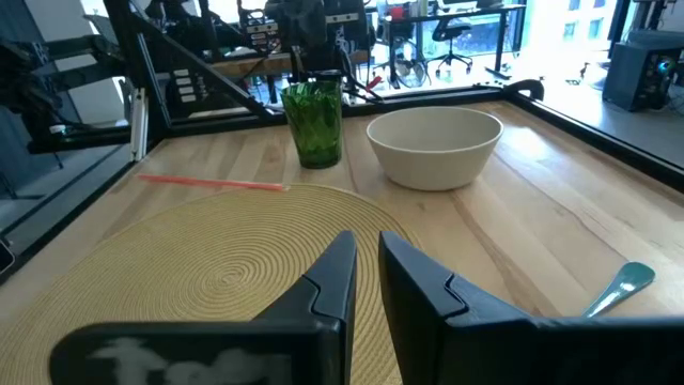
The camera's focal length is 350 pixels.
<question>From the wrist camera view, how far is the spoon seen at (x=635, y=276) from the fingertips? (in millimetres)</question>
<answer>290 mm</answer>
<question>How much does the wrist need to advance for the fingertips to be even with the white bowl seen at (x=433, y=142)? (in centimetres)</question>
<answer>40.9 cm</answer>
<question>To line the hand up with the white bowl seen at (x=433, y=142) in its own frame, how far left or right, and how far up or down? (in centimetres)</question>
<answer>12.5 cm right; 5.9 cm down</answer>
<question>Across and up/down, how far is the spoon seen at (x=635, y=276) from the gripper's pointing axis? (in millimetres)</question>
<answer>229 mm right; 108 mm down</answer>
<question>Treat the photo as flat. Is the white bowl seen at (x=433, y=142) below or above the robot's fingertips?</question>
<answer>above</answer>
